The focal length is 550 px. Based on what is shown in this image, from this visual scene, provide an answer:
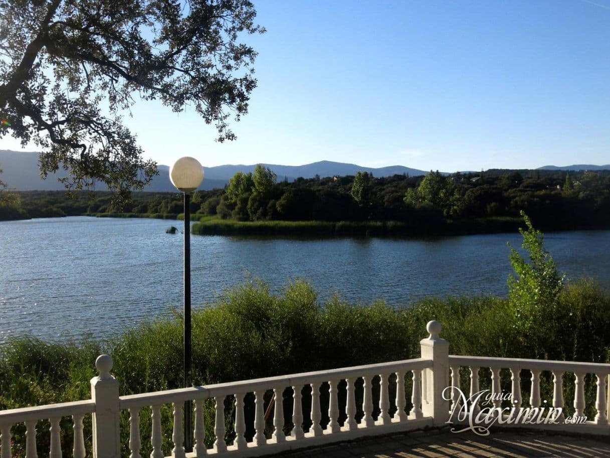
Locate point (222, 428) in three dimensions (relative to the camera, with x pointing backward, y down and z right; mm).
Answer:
(-4828, 1758, -726)

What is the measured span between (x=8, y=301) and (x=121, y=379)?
48.3 ft

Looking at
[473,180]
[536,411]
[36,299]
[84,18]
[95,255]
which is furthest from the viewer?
[473,180]

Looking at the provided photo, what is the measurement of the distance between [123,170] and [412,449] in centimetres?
516

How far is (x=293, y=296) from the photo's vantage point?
11.5m

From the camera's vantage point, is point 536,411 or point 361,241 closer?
point 536,411

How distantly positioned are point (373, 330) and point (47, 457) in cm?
658

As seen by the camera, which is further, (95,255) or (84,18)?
(95,255)

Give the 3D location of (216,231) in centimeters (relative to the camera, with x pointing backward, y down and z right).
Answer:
(-5307, 25, -862)

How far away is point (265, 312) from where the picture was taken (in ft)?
37.5

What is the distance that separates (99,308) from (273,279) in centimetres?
901

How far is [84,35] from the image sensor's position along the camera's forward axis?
6.93 m

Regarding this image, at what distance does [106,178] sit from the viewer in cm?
751

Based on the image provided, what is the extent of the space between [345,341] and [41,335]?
33.6ft

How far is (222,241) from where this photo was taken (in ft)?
151

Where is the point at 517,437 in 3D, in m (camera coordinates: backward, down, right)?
(-5.25, 2.00, 2.04)

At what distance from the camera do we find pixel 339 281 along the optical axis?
26374mm

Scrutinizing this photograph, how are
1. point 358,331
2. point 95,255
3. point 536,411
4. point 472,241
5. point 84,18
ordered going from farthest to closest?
point 472,241, point 95,255, point 358,331, point 84,18, point 536,411

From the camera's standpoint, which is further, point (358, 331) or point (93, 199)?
point (358, 331)

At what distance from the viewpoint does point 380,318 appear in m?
11.9

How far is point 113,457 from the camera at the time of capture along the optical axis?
4266 millimetres

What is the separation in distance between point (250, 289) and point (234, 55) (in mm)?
5456

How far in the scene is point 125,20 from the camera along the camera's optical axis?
7.38 metres
